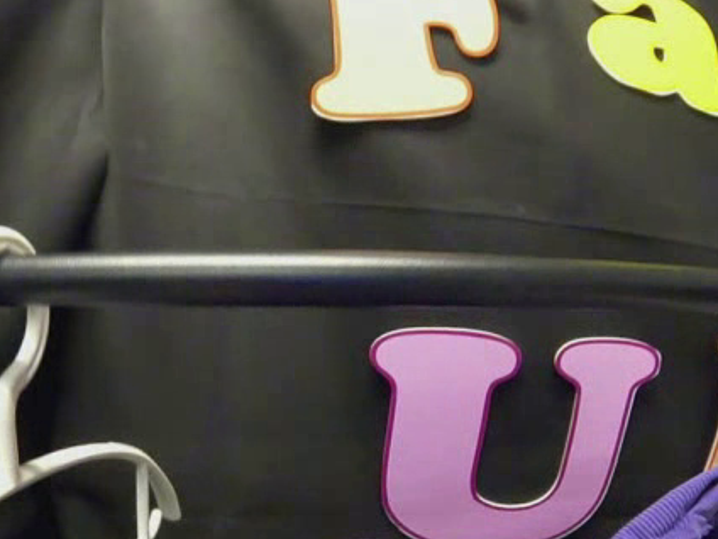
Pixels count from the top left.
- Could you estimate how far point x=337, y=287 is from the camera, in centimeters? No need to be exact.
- 14 cm.
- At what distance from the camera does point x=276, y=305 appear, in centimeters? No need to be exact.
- 14 cm.
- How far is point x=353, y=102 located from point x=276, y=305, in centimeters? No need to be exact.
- 44 cm.
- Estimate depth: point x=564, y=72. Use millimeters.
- 544 mm.
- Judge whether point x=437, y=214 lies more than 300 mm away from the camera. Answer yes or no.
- Yes.
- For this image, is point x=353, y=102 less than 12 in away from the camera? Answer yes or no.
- No.
